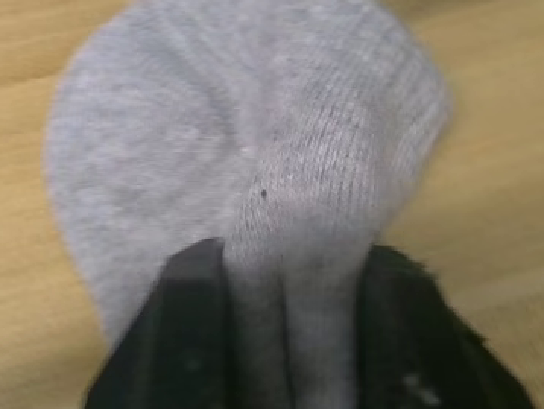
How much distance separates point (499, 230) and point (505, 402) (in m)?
0.052

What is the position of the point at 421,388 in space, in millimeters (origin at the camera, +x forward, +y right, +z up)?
(66, 16, -20)

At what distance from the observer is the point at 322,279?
83mm

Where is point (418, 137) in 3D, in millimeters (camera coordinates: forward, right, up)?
(111, 27, 12)

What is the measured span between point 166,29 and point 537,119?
77 mm

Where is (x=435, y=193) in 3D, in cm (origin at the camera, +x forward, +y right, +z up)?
(11.5, 3.1, 0.2)

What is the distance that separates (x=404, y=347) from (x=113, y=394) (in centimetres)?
3.4

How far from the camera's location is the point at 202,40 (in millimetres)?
108

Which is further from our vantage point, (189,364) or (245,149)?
(245,149)

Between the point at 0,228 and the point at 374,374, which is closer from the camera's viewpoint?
the point at 374,374

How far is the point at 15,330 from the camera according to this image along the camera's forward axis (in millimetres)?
99

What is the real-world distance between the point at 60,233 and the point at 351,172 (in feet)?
0.170

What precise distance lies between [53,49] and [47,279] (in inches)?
2.13

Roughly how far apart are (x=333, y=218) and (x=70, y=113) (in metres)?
0.053

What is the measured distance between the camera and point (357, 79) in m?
0.099

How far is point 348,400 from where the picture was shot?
0.078m

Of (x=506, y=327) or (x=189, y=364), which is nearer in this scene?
(x=189, y=364)

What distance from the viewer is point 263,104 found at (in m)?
0.099

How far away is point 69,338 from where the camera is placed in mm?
100

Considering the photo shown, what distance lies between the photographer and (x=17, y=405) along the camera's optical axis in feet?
0.309

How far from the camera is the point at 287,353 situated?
3.26 inches
